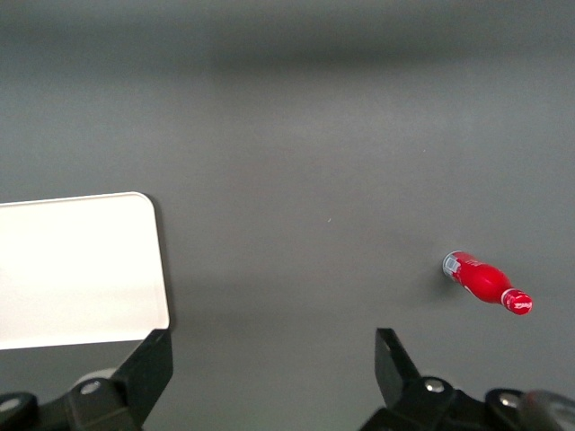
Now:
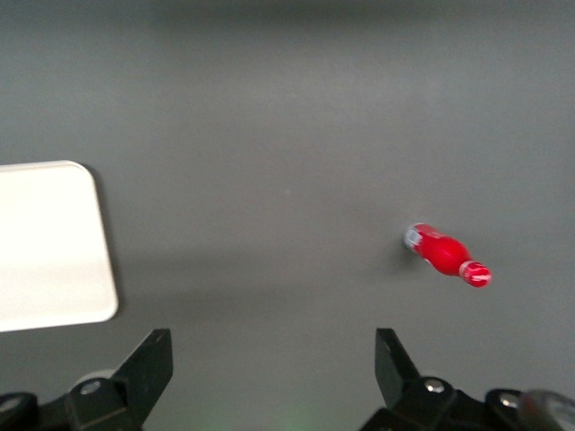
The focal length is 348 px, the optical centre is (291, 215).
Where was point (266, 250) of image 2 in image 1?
[308, 274]
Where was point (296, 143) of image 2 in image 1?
[338, 174]
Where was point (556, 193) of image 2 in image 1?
out of view
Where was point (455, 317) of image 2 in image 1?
[497, 346]
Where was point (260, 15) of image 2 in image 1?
[305, 61]
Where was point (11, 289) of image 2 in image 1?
[77, 306]
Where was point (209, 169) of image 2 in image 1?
[257, 198]
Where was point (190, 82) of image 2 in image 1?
[241, 120]
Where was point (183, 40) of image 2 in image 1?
[237, 85]
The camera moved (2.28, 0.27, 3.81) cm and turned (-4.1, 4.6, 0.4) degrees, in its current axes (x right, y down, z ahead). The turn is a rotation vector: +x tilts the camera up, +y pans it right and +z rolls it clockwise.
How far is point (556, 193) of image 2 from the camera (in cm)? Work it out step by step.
In image 1: out of view, so can't triangulate
Depth by eye ≈ 59.2 cm
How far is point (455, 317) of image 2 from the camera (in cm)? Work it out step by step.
In image 1: (497, 346)
Lens distortion: small
Corrected for the turn = (497, 346) rotated by (4.1, -4.6, -0.4) degrees = (457, 312)
Parallax in y = 312 - 317 = -5 px, too small to triangulate
Depth by eye ≈ 62.3 cm
